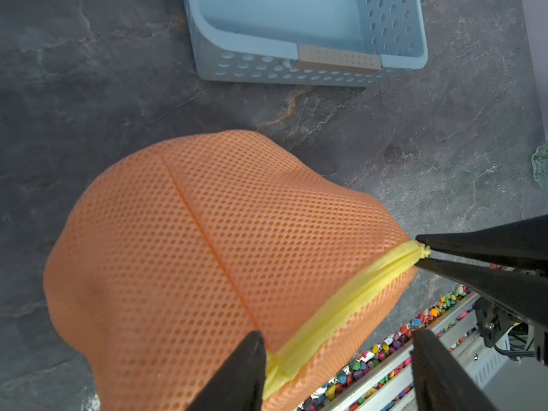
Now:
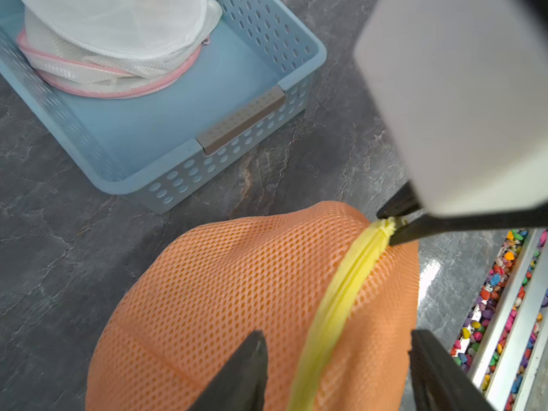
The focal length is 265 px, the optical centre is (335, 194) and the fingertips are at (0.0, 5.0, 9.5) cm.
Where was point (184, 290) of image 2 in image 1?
[237, 176]
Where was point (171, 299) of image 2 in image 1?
[222, 175]
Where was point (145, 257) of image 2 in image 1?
[162, 106]
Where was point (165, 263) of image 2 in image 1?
[227, 142]
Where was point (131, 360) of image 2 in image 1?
[164, 197]
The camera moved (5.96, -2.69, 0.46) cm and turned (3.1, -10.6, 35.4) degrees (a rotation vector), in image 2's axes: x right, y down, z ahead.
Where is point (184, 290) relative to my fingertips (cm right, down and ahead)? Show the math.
Same point in image 1: (237, 176)
Lens distortion: small
With the camera's turn undone = (237, 176) rotated by (-3.1, 10.6, -35.4) degrees = (298, 233)
Shift in x = 298 - 184 = 114 px
Pixels from centre = 298 - 335 = -37 px
Depth = (focal length · move right - pixels from centre · move ahead) / shift = (265 · 5.96 - (-37) · 0.46) / 114 = (1579.4 - (-17.02)) / 114 = 1596.42 / 114 = 14.0 cm
Right of the camera ≈ -8.0 cm
Down from the camera ≈ 4.8 cm
Offset = (right, down, depth) - fingertips = (-8.0, 4.8, 14.0) - (0.0, 5.0, 9.5) = (-8.0, -0.2, 4.5) cm
Is that point where the fingertips would close? no
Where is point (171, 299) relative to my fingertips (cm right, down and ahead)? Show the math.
Same point in image 1: (222, 175)
Lens distortion: small
With the camera's turn undone = (222, 175) rotated by (-3.1, 10.6, -35.4) degrees = (287, 240)
Shift in x = 287 - 171 = 116 px
Pixels from centre = 287 - 335 = -48 px
Depth = (focal length · move right - pixels from centre · move ahead) / shift = (265 · 5.96 - (-48) · 0.46) / 116 = (1579.4 - (-22.08)) / 116 = 1601.48 / 116 = 13.8 cm
Right of the camera ≈ -8.6 cm
Down from the camera ≈ 5.1 cm
Offset = (right, down, depth) - fingertips = (-8.6, 5.1, 13.8) - (0.0, 5.0, 9.5) = (-8.6, 0.1, 4.3) cm
Is that point where the fingertips would close? no
